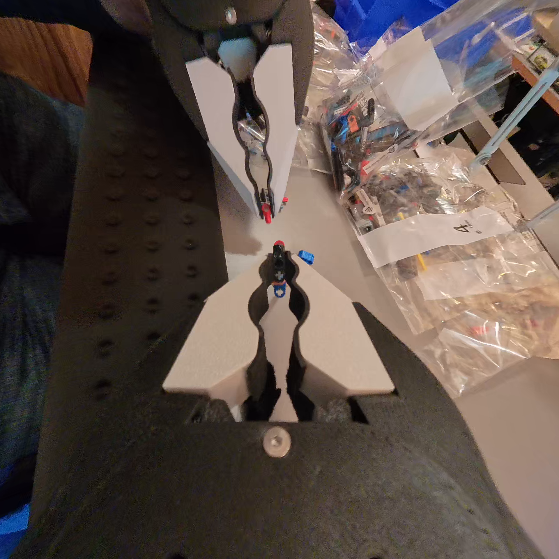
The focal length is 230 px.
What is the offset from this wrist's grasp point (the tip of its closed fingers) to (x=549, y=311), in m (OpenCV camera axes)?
(0.264, 0.046, 0.077)

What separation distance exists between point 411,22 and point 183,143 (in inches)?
20.27

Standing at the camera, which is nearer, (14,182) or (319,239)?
(319,239)

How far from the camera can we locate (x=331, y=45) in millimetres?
389

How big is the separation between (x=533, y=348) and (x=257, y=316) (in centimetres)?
26.5

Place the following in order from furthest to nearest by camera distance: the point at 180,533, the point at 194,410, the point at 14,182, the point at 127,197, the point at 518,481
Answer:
the point at 14,182
the point at 518,481
the point at 127,197
the point at 194,410
the point at 180,533

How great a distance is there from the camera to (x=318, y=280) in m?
0.11

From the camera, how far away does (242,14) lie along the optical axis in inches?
5.02

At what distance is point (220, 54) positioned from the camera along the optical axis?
150mm

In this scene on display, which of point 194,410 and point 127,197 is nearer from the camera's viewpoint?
point 194,410

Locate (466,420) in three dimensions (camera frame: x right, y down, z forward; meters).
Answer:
(0.163, 0.123, 0.205)

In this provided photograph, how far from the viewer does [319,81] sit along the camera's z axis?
0.36m

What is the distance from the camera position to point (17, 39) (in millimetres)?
439

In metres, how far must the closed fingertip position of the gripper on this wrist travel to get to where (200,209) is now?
0.08

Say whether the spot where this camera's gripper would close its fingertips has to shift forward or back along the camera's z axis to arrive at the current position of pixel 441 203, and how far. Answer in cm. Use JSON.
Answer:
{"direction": "forward", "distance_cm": 11.8}

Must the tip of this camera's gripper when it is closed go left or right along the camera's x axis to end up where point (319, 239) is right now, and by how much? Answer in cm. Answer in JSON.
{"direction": "right", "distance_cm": 4.0}

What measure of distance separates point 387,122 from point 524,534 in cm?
30.0

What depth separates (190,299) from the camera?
153mm

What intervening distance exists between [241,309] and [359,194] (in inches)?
9.32

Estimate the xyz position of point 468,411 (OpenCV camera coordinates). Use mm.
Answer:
(168, 118, 209)

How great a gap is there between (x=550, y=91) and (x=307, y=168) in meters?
1.86

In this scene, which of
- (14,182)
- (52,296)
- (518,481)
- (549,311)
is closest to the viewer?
(518,481)

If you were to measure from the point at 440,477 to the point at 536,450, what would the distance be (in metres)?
0.29

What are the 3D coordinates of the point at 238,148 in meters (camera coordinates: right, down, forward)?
(-0.028, -0.090, 0.161)

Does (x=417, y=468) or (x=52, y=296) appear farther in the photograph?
(x=52, y=296)

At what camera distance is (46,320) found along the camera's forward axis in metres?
0.25

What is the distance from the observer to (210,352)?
7.3 cm
